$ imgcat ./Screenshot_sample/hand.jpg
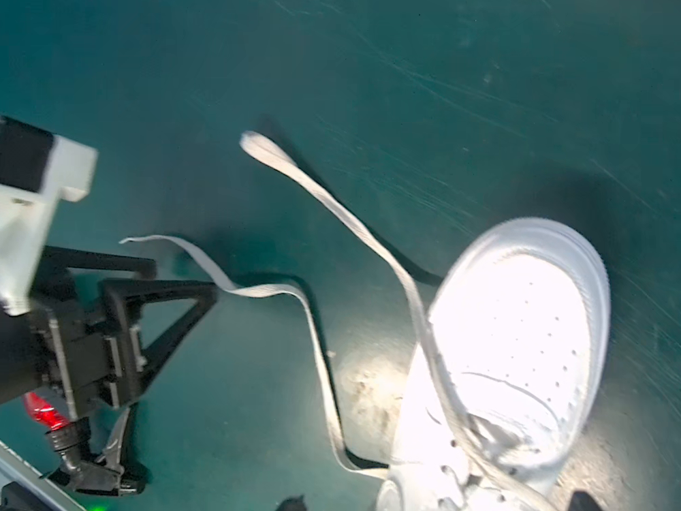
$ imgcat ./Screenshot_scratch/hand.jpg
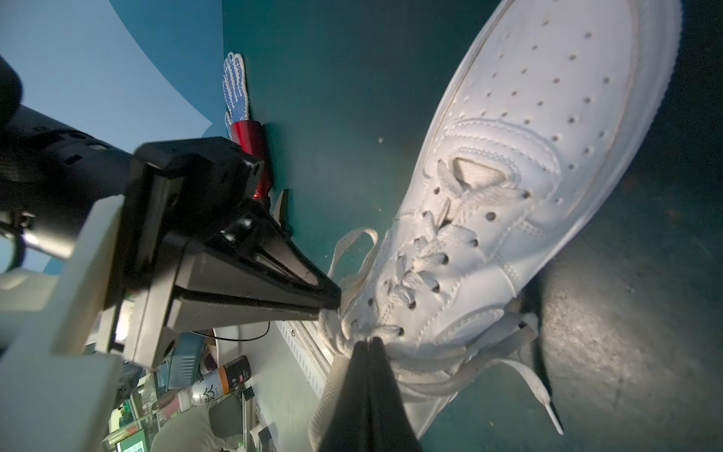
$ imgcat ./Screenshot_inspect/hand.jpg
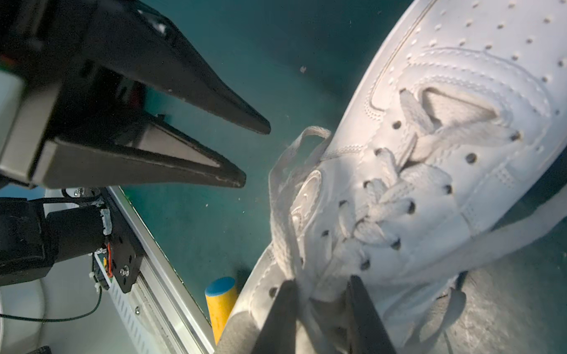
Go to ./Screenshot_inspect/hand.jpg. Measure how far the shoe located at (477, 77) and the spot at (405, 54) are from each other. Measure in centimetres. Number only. 3.2
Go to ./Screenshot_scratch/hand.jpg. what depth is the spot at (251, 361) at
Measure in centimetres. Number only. 72.0
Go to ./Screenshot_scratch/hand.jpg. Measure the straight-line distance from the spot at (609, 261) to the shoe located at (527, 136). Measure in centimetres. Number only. 9.3
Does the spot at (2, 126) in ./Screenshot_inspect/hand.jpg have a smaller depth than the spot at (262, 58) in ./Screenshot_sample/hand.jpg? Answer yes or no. yes
